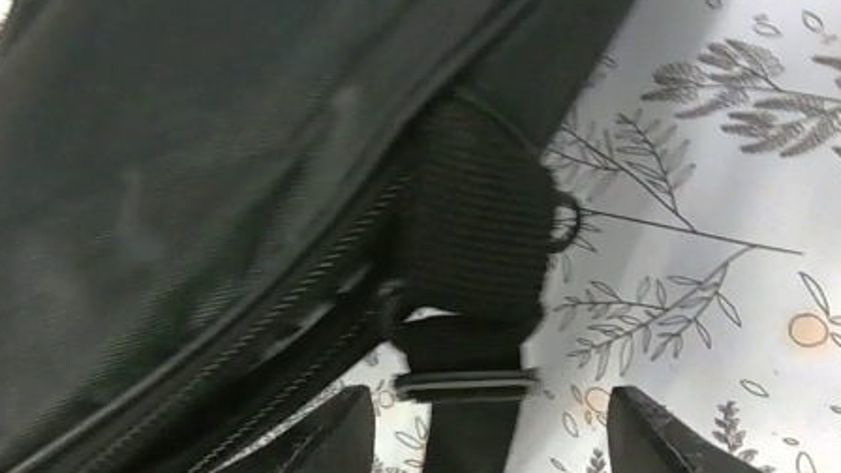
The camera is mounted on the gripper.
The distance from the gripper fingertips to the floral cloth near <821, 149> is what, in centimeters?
My estimate: 10.1 cm.
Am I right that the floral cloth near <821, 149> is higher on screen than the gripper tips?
Yes.
